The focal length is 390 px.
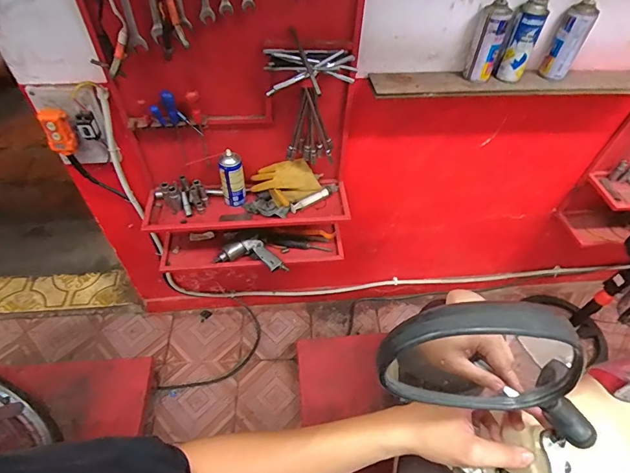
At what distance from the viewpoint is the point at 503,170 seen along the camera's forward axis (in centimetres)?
128.4

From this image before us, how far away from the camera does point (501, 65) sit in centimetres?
94.1

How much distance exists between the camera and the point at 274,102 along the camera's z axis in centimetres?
97.2

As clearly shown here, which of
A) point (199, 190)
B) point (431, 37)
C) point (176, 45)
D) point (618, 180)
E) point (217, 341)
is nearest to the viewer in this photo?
point (176, 45)

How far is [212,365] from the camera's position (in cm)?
153.4

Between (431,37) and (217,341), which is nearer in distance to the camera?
(431,37)

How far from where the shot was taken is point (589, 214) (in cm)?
141.1

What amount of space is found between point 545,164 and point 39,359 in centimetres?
202.1

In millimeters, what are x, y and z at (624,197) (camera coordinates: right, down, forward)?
(1010, -126, 1281)

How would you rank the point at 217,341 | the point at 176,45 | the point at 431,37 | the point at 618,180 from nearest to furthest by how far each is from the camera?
the point at 176,45, the point at 431,37, the point at 618,180, the point at 217,341

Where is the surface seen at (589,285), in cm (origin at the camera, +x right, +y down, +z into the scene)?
(123.7, 22.1, 176.9)

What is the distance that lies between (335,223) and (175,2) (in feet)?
2.548

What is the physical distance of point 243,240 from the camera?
121.3 centimetres

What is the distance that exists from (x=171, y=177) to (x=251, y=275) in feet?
1.844

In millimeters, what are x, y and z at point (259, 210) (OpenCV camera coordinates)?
(-156, -72, 1109)

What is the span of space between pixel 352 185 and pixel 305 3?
54.1 centimetres

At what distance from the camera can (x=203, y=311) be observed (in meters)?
1.672

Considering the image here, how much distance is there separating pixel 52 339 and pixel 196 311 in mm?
578

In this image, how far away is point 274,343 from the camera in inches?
63.00

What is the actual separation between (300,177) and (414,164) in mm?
364

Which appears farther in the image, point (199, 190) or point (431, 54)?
point (199, 190)

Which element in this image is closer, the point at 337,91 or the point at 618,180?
the point at 337,91

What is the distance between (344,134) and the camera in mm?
1052
